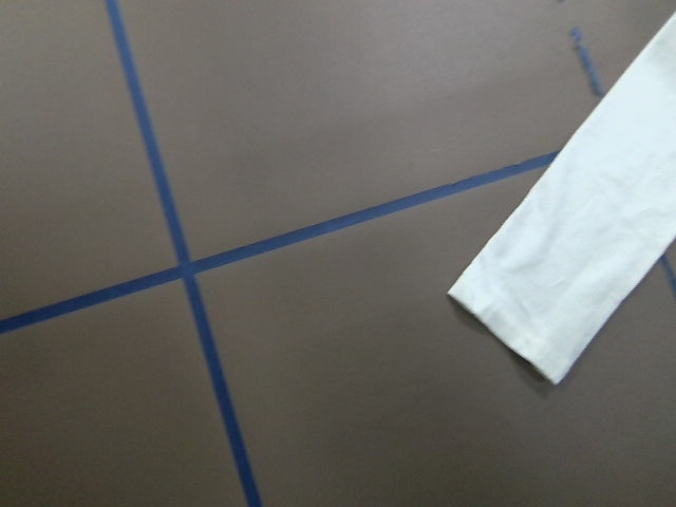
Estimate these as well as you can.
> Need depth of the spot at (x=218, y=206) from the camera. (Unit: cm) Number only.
40.0
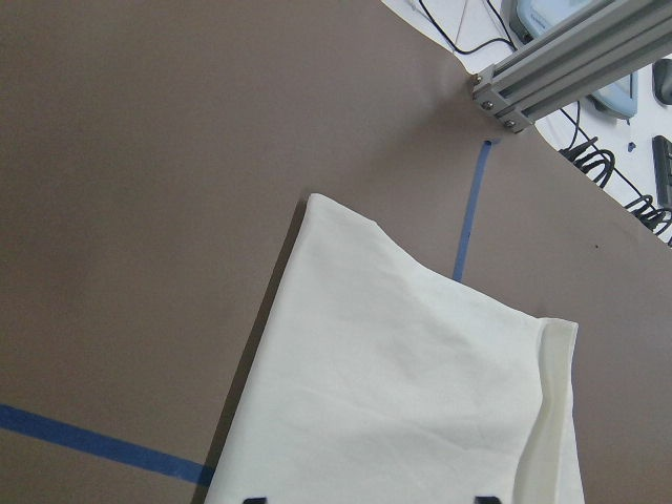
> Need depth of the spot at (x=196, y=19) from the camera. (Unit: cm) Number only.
33.3
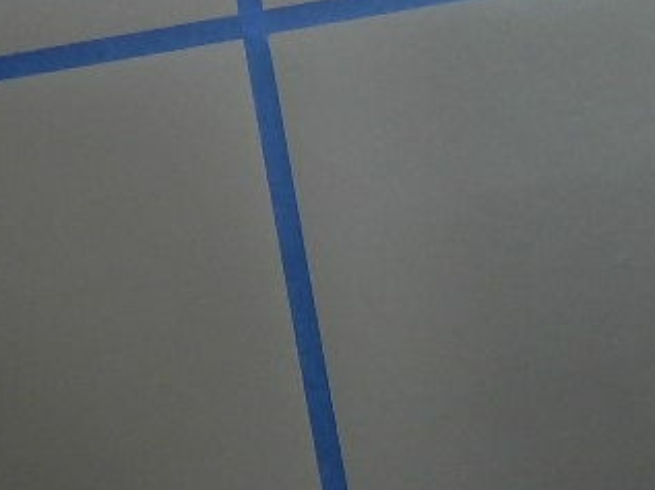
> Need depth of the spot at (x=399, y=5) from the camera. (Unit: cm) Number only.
37.9
